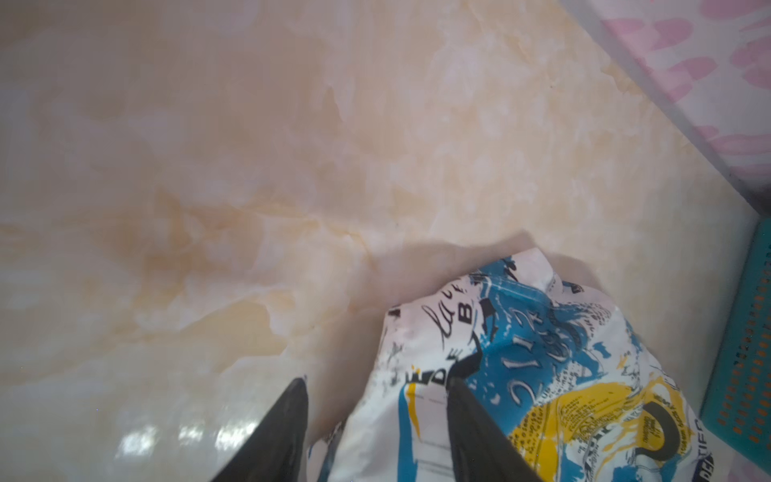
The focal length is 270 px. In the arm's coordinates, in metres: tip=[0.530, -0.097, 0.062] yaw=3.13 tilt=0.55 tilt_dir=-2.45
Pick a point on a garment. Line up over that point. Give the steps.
Garment: at (539, 342)
Spot straight below the gripper: (334, 336)
Offset right in the image ≈ 0.108 m
Offset up in the image ≈ -0.010 m
Image right, in the arm's axes = (cos(yaw), sin(yaw)) = (cos(3.13), sin(3.13)) = (-1.000, 0.012)
Image up, in the arm's axes = (-sin(yaw), cos(yaw)) = (-0.012, -1.000)
Move = offset right × image right + offset up × image up = 0.108 × (-1.000, 0.012) + (-0.010) × (-0.012, -1.000) = (-0.108, 0.011) m
Goal = tip + move = (0.530, -0.097) + (-0.108, 0.011) = (0.422, -0.086) m
Distance to move = √((-0.108)² + 0.011²) = 0.109 m
Lined up already (within 0.02 m)? 0.109 ≥ 0.02, so no
